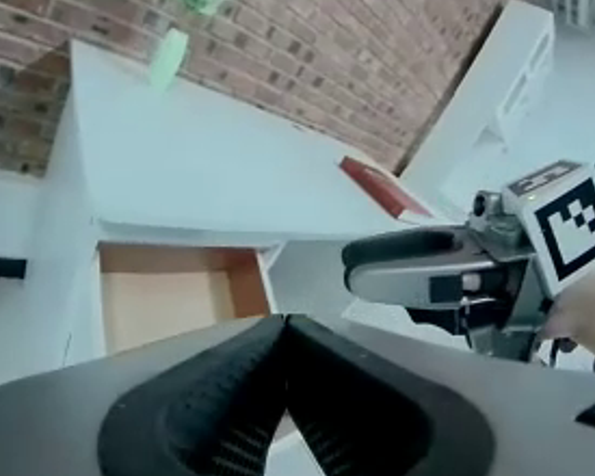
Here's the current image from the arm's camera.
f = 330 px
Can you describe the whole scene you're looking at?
A white piece of furniture with a wood-lined compartment stands against a brick-patterned wall, with a red, flat object and a pale green item on its top. Your dark gripper fingers are at the bottom of the view. On the right is another gripper-like device carrying a black-and-white marker, with part of a hand at the edge.

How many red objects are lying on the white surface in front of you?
There is one red object on the white surface.

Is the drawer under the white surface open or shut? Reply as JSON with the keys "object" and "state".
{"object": "drawer", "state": "open"}

Which is closest to the camera between pixel (379, 85) and the point located at (163, 291)?
point located at (163, 291)

